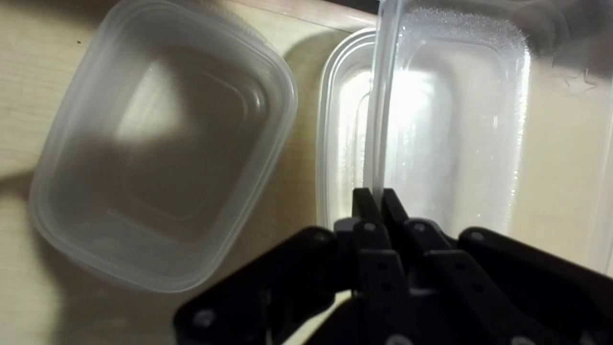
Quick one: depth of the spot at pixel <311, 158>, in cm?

It's 33.6 centimetres away.

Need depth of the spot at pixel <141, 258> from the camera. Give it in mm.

That's 321 millimetres.

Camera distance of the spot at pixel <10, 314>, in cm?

Looks like 33.1 centimetres.

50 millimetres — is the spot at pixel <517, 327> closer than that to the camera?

no

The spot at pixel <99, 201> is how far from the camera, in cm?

I'd say 31.9 centimetres.

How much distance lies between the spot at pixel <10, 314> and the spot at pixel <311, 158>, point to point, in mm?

About 319 millimetres apart.

